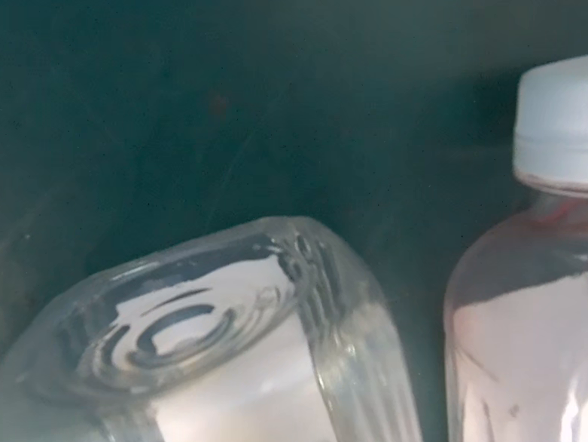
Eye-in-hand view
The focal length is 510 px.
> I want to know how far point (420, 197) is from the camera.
Close to 12 centimetres.
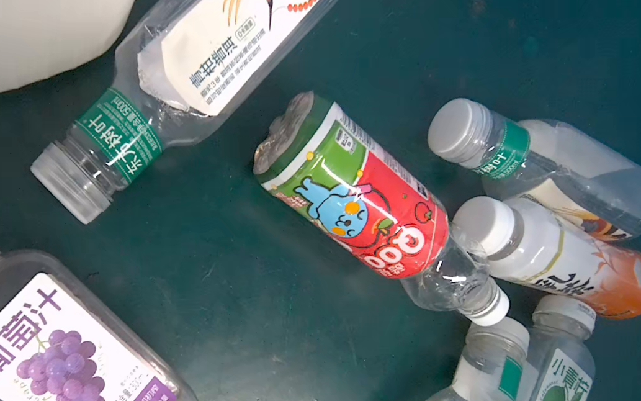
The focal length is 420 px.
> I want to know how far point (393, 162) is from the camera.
Close to 27 centimetres.
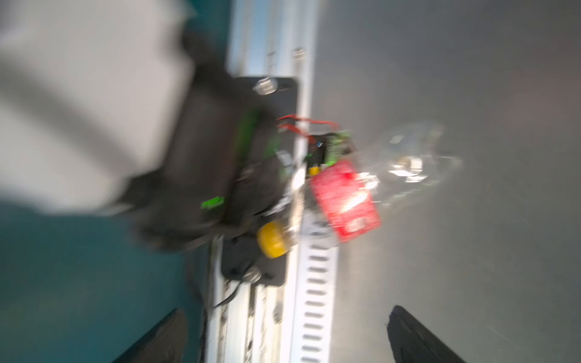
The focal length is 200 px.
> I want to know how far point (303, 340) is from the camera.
Close to 21 centimetres.
